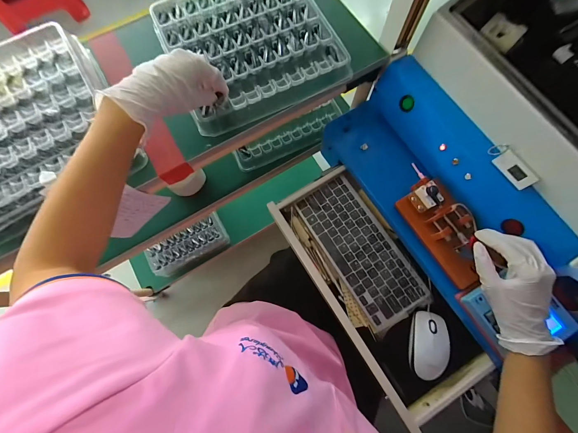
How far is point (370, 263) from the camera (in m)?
0.485
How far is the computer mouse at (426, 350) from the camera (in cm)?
43.6
